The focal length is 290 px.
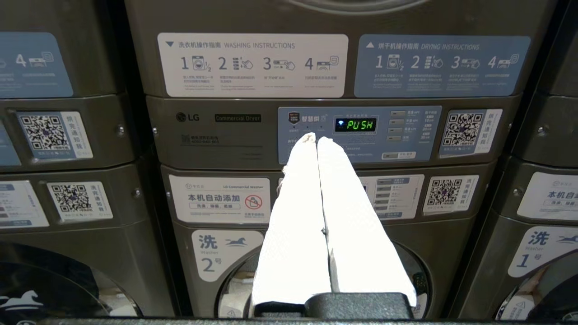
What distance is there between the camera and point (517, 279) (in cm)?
68.3

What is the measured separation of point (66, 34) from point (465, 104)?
2.113 ft

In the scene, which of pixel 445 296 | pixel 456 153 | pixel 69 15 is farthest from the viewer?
pixel 445 296

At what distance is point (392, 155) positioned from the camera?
533mm

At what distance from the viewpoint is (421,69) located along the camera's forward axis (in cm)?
46.8

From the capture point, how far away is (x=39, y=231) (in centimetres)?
57.6

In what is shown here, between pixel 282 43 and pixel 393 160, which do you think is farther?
pixel 393 160

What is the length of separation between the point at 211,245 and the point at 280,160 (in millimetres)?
247

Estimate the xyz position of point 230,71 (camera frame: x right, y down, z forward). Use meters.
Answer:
(-0.091, -0.143, 0.456)

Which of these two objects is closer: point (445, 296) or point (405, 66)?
point (405, 66)

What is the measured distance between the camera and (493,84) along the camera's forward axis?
49.3 cm

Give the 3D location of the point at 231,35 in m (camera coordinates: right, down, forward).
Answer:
(-0.086, -0.189, 0.433)

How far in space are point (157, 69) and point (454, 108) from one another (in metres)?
0.49

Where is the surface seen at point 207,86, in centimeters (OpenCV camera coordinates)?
(-12.9, -12.3, 46.6)

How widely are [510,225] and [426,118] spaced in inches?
13.41

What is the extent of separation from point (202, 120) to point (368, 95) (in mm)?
277

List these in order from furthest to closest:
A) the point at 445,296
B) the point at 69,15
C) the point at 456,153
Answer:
the point at 445,296, the point at 456,153, the point at 69,15

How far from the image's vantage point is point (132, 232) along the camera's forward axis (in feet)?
2.00

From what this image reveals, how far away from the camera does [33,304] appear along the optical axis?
0.68 m

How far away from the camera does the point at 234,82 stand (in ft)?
1.52

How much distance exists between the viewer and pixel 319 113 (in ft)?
1.60

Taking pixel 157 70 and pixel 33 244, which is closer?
pixel 157 70

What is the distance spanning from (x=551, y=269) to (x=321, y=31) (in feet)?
2.42
